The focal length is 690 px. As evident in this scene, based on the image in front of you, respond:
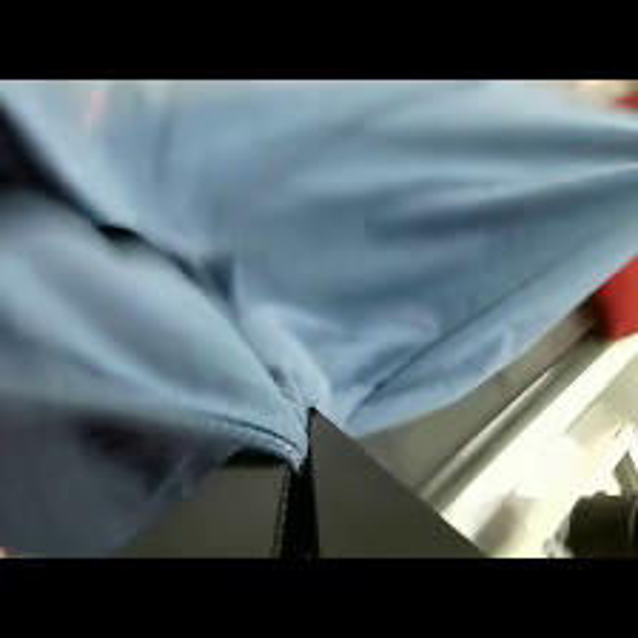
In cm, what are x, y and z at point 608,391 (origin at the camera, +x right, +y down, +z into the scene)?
(42.8, 8.5, 94.0)

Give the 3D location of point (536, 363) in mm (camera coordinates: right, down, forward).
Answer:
(307, 42, 875)

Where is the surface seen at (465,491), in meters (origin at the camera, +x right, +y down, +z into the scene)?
(0.179, 0.171, 0.724)

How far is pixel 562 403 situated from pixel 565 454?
0.064 m

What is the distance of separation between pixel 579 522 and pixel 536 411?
0.446 feet

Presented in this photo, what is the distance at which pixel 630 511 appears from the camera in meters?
0.745

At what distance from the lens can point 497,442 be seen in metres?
0.788

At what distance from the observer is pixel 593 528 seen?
762 mm

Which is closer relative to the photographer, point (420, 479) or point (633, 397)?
point (420, 479)

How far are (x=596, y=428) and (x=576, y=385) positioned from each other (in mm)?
66

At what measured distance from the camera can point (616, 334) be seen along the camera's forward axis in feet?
3.075

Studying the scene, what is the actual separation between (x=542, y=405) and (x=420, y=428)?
8.38 inches

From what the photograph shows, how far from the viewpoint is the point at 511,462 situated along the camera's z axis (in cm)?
77.6

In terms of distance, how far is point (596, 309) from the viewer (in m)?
0.940

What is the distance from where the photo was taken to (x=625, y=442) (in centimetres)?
90.1

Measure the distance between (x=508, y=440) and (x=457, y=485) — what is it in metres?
0.104

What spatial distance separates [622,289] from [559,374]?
0.481 feet

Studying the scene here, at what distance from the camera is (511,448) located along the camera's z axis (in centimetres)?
78.2

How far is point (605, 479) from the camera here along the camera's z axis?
0.850 m
